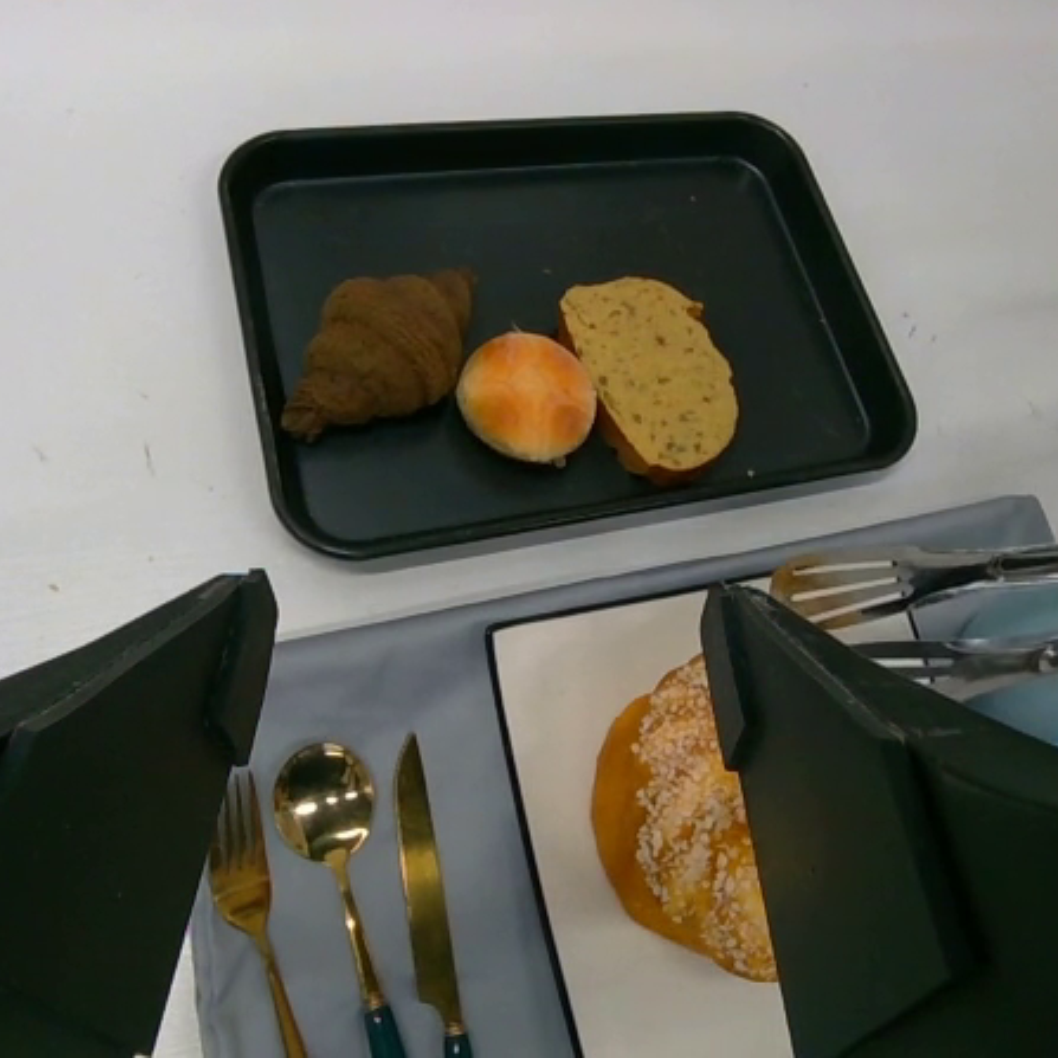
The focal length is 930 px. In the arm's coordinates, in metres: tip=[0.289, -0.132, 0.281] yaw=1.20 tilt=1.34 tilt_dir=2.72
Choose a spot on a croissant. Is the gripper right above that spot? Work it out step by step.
Croissant: pixel (384, 344)
Spot straight below the gripper: (364, 807)
Offset right in the image ≈ -0.010 m (measured in the arm's xy plane; from this camera angle, the point appears right of the landing spot)
Offset up in the image ≈ 0.197 m
Image right, in the arm's axes = (cos(yaw), sin(yaw)) = (cos(1.20), sin(1.20)) = (0.362, 0.932)
Image up, in the arm's axes = (-sin(yaw), cos(yaw)) = (-0.932, 0.362)
Move = offset right × image right + offset up × image up = -0.010 × (0.362, 0.932) + 0.197 × (-0.932, 0.362) = (-0.187, 0.062) m
Target = tip + move = (0.289, -0.132) + (-0.187, 0.062) = (0.102, -0.070) m
Length of the move = √((-0.187)² + 0.062²) = 0.197 m
Lined up (within 0.02 m)? 0.197 ≥ 0.02, so no
